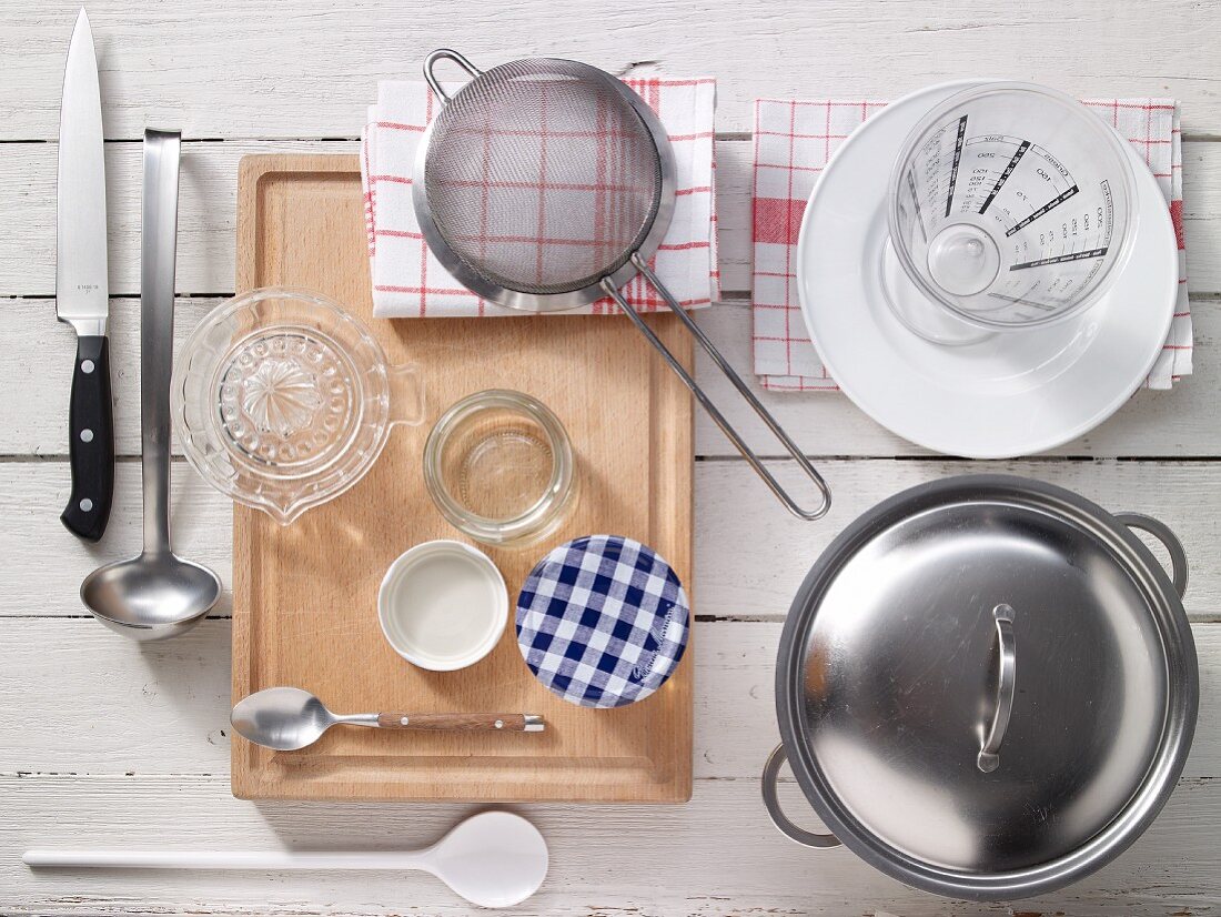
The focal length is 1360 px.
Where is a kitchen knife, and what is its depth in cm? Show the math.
Position in the image: (84, 288)
Endpoints: (81, 12), (92, 540)
Apparent size = sqrt((92 - 81)^2 + (540 - 12)^2) = 528 px
True size ≈ 31.6 cm
Depth = focal length * true size / apparent size = 1360 * 31.6 / 528 = 81.4 cm
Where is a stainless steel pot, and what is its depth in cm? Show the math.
Position in the image: (987, 687)
Endpoints: (793, 838), (1177, 541)
Apparent size = sqrt((1177 - 793)^2 + (838 - 541)^2) = 485 px
True size ≈ 25.3 cm
Depth = focal length * true size / apparent size = 1360 * 25.3 / 485 = 70.9 cm
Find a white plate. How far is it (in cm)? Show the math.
Position in the image: (988, 370)
Endpoints: (797, 245), (1138, 385)
Apparent size = sqrt((1138 - 797)^2 + (385 - 245)^2) = 369 px
True size ≈ 21.0 cm
Depth = focal length * true size / apparent size = 1360 * 21.0 / 369 = 77.4 cm
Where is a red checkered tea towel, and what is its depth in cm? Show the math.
Position in the image: (800, 172)
Endpoints: (756, 234), (1181, 194)
Apparent size = sqrt((1181 - 756)^2 + (234 - 194)^2) = 427 px
True size ≈ 25.0 cm
Depth = focal length * true size / apparent size = 1360 * 25.0 / 427 = 79.6 cm
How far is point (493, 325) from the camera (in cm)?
78.4
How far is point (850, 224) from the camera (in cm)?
77.4
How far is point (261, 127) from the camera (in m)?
0.834
